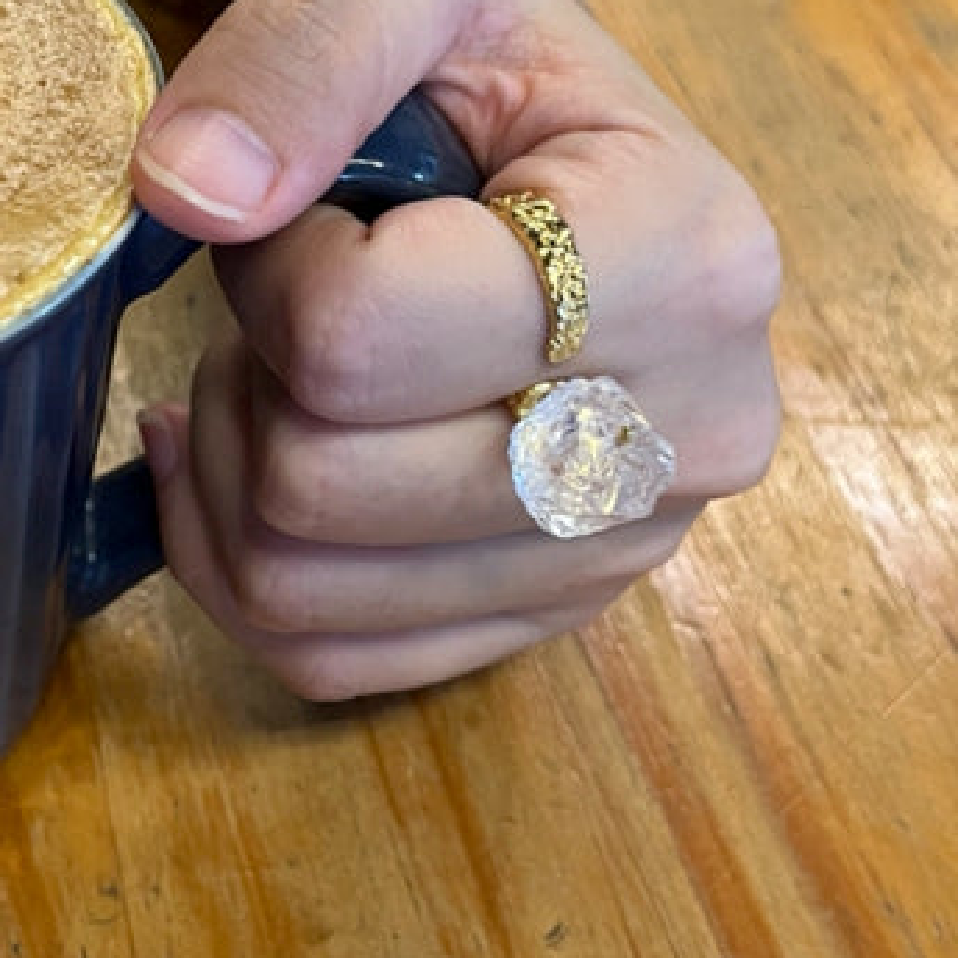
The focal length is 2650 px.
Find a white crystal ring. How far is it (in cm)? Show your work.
Location: (586, 458)
Edges: (513, 396), (653, 511)
Apparent span = √((653 − 513)² + (511 − 396)²) = 181 px
Physical span ≈ 2.0 cm
Depth = focal length × physical span ÷ apparent span = 2650 × 2.0 ÷ 181 = 29.3 cm
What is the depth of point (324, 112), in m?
0.27
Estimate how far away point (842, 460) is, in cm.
34.0
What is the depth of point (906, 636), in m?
0.32
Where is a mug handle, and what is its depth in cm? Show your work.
Location: (157, 254)
Edges: (68, 605), (424, 98)
Apparent span = √((424 − 68)² + (605 − 98)²) = 620 px
Physical span ≈ 6.8 cm
Depth = focal length × physical span ÷ apparent span = 2650 × 6.8 ÷ 620 = 29.1 cm
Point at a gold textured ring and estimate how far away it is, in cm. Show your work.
Location: (550, 268)
Edges: (524, 190), (577, 352)
Apparent span = √((577 − 524)² + (352 − 190)²) = 170 px
Physical span ≈ 1.8 cm
Depth = focal length × physical span ÷ apparent span = 2650 × 1.8 ÷ 170 = 28.1 cm
